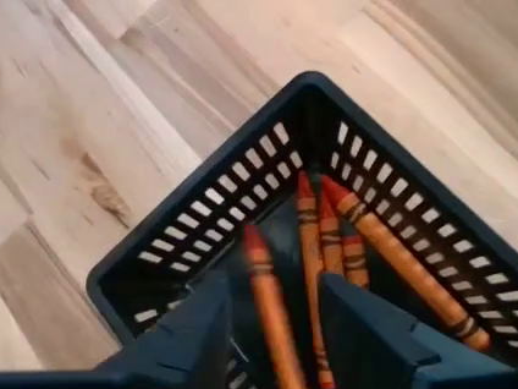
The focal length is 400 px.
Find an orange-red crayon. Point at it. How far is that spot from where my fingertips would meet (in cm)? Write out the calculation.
Where the fingertips would meet: pixel (280, 288), depth ~ 10.9 cm
Orange-red crayon: pixel (463, 326), depth ~ 15.1 cm
Forward = object depth - fingertip depth = 15.1 - 10.9 = 4.2 cm
Right of the fingertips ~ 7.4 cm
Down from the fingertips ~ 2.2 cm
Distance = sqrt(forward**2 + right**2 + down**2) = sqrt(4.2**2 + 7.4**2 + 2.2**2) = 8.8 cm
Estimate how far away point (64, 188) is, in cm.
21.5
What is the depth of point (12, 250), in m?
0.22
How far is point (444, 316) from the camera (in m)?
0.15
